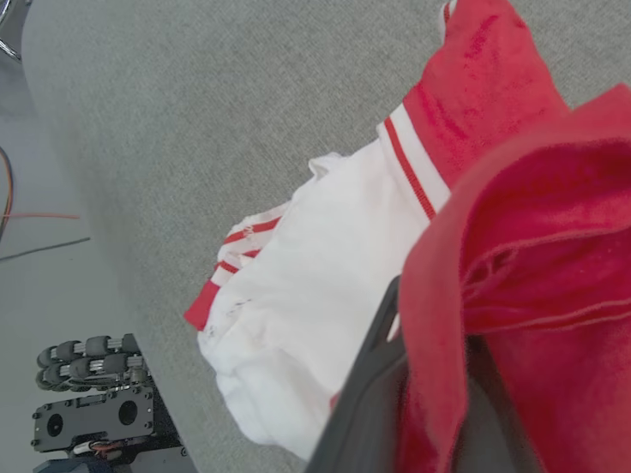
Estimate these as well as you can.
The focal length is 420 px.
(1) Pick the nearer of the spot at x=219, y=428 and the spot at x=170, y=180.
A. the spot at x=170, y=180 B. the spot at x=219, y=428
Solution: B.
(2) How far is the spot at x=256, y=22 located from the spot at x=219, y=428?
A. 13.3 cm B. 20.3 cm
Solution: B.
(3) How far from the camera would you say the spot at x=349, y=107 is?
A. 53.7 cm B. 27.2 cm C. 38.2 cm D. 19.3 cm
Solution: D.
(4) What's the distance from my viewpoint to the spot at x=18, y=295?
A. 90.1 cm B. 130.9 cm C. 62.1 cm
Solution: A.
